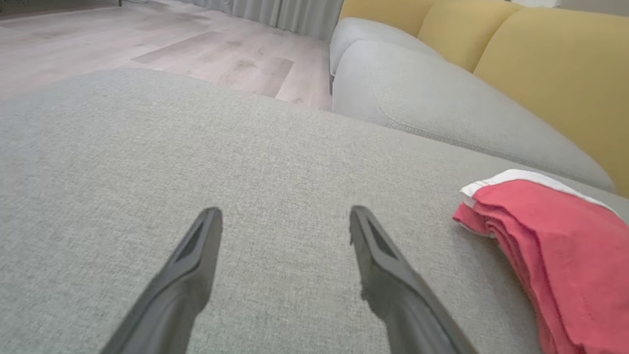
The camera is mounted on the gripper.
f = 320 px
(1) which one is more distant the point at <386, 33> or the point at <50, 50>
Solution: point at <386, 33>
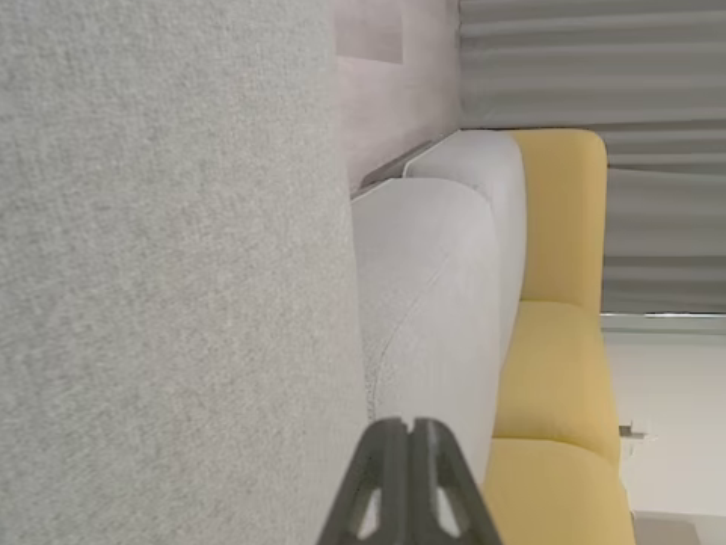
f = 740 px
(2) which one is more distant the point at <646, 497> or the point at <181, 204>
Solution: point at <646, 497>
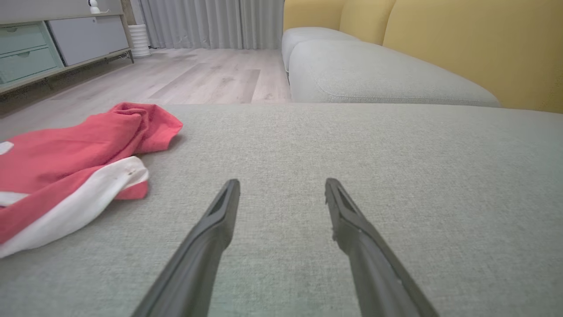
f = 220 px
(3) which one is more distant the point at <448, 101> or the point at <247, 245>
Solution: point at <448, 101>
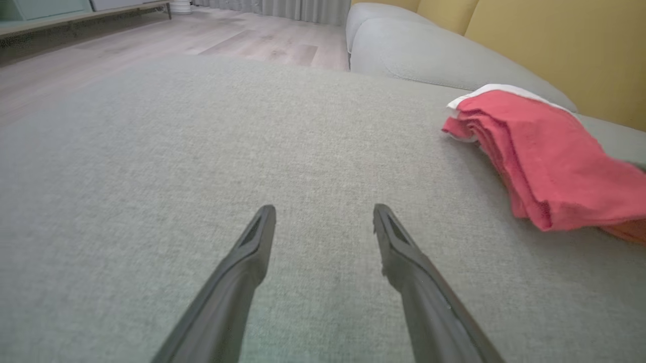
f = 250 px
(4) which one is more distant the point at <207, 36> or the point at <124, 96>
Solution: point at <207, 36>
